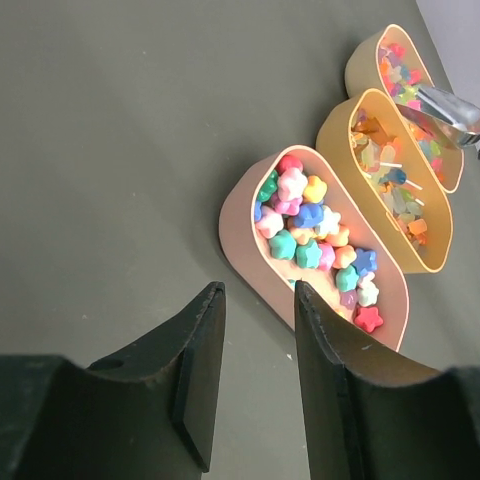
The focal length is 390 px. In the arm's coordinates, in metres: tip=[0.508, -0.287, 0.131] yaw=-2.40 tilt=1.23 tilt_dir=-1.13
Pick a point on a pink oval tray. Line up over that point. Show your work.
Pink oval tray: at (245, 247)
Going straight down, the gripper lands at: (144, 307)
Gap right in the image ~ 0.050 m
Gap up in the image ~ 0.038 m
Image right, in the arm's axes = (cos(yaw), sin(yaw)) = (cos(-2.40), sin(-2.40)) = (-0.737, -0.675)
Image up, in the arm's axes = (-sin(yaw), cos(yaw)) = (0.675, -0.737)
Move = gap right * image right + gap up * image up = 0.050 * (-0.737, -0.675) + 0.038 * (0.675, -0.737) = (-0.011, -0.062) m
Target = tip + move = (0.508, -0.287) + (-0.011, -0.062) = (0.497, -0.349) m
Distance to move = sqrt((-0.011)**2 + (-0.062)**2) = 0.063 m
Lined up before moving (within 0.02 m)? 0.063 >= 0.02, so no
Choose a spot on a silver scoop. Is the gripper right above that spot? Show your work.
Silver scoop: at (454, 120)
Going straight down, the gripper lands at: (144, 307)
Gap right in the image ~ 0.284 m
Gap up in the image ~ 0.197 m
Image right, in the arm's axes = (cos(yaw), sin(yaw)) = (cos(-2.40), sin(-2.40)) = (-0.737, -0.675)
Image up, in the arm's axes = (-sin(yaw), cos(yaw)) = (0.675, -0.737)
Move = gap right * image right + gap up * image up = 0.284 * (-0.737, -0.675) + 0.197 * (0.675, -0.737) = (-0.076, -0.337) m
Target = tip + move = (0.508, -0.287) + (-0.076, -0.337) = (0.432, -0.624) m
Distance to move = sqrt((-0.076)**2 + (-0.337)**2) = 0.345 m
Lined up (within 0.02 m)? 0.345 >= 0.02, so no
